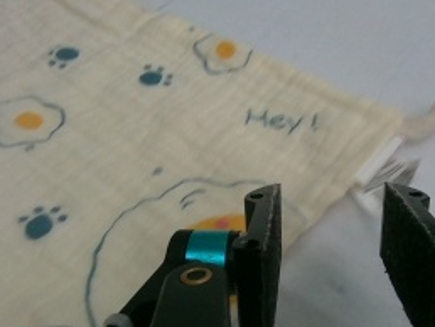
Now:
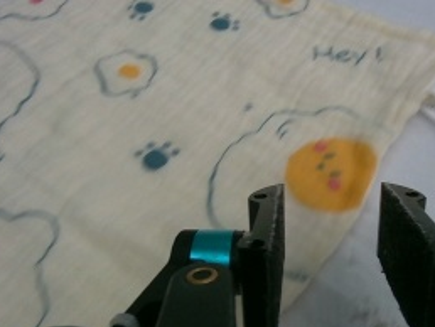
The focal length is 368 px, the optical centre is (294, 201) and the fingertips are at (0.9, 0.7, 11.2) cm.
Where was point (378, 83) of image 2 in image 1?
[309, 156]
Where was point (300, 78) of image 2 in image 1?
[226, 144]
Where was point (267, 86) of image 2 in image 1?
[186, 150]
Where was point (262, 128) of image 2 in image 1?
[164, 196]
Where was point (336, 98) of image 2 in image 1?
[259, 170]
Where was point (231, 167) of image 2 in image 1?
[120, 238]
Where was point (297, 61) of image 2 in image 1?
[226, 124]
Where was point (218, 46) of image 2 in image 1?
[142, 102]
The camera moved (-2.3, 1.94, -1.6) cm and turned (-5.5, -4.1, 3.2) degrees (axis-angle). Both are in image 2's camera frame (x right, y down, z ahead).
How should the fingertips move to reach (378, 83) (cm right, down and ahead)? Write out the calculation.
Match in image 1: (309, 156)
Lens distortion: small
Without the rotation = (309, 156) rotated by (5.5, 4.1, -3.2) degrees = (332, 118)
Disparity in x = 332 - 378 = -46 px
Pixels from centre = 332 - 294 = 38 px
Depth = (focal length * move right - pixels from centre * move ahead) / disparity = (368 * (-2.3) - 38 * (-1.6)) / (-46) = (-846.4 - (-60.8)) / (-46) = -785.6 / (-46) = 17.1 cm
Right of the camera = (x - centre x) * depth / focal length = (378 - 294) * 17.1 / 368 = 3.9 cm
Down from the camera = (y - centre y) * depth / focal length = (83 - 201) * 17.1 / 368 = -5.5 cm
From the fingertips = (right, down, depth) - fingertips = (3.9, -5.5, 17.1) - (0.9, 0.7, 11.2) = (3.0, -6.2, 5.9) cm
If I closed now, would that point be between the fingertips? no
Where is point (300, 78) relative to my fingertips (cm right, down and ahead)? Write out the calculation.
Match in image 1: (226, 144)
Lens distortion: small
Without the rotation = (226, 144) rotated by (5.5, 4.1, -3.2) degrees = (248, 111)
Disparity in x = 248 - 300 = -52 px
Pixels from centre = 248 - 294 = -46 px
Depth = (focal length * move right - pixels from centre * move ahead) / disparity = (368 * (-2.3) - (-46) * (-1.6)) / (-52) = (-846.4 - 73.6) / (-52) = -920 / (-52) = 17.7 cm
Right of the camera = (x - centre x) * depth / focal length = (300 - 294) * 17.7 / 368 = 0.3 cm
Down from the camera = (y - centre y) * depth / focal length = (78 - 201) * 17.7 / 368 = -5.9 cm
From the fingertips = (right, down, depth) - fingertips = (0.3, -5.9, 17.7) - (0.9, 0.7, 11.2) = (-0.6, -6.6, 6.5) cm
If I closed now, would that point be between the fingertips? no
